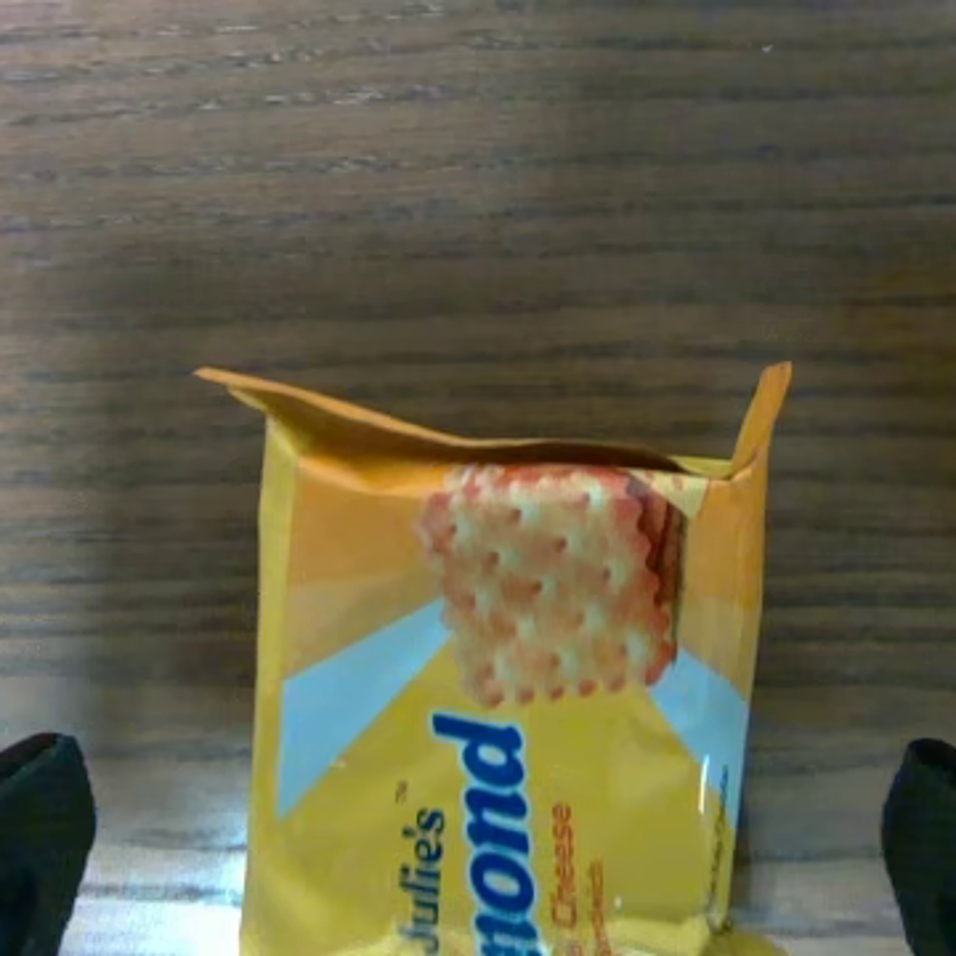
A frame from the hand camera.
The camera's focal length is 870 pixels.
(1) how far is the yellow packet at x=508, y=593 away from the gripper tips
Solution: ~2.6 centimeters
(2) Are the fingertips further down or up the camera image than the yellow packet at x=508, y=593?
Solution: down
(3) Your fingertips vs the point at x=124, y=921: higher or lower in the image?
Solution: higher
